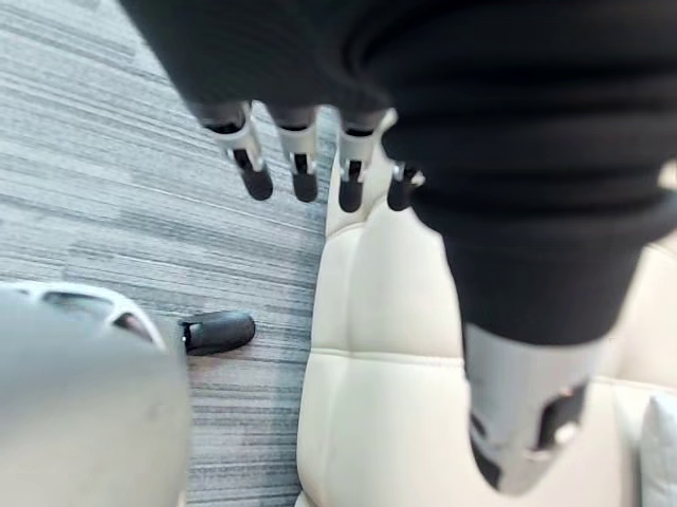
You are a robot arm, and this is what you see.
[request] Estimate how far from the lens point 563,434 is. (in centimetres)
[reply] From where the picture was taken, point 563,434 is about 6.8cm away.
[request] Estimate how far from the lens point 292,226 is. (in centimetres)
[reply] From where the picture was taken, point 292,226 is about 63.3cm away.
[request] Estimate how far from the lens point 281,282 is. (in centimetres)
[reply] From where the picture was taken, point 281,282 is about 60.5cm away.
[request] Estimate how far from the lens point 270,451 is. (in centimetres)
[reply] From where the picture was taken, point 270,451 is about 55.6cm away.
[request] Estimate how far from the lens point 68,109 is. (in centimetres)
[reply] From where the picture was taken, point 68,109 is about 50.9cm away.
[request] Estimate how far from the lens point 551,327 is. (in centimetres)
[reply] From where the picture was taken, point 551,327 is about 5.4cm away.
